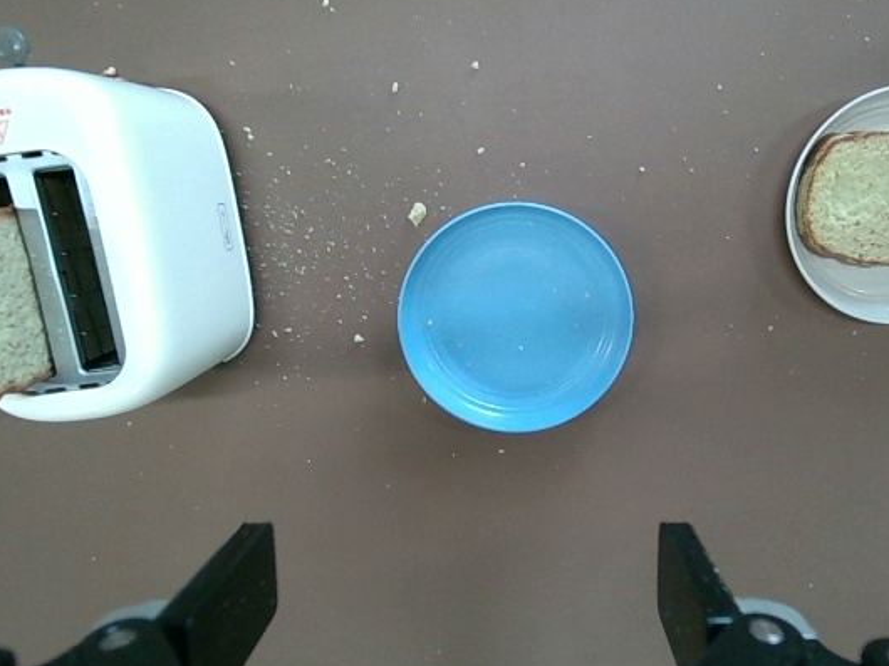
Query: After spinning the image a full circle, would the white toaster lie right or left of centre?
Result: left
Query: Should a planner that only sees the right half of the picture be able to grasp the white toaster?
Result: no
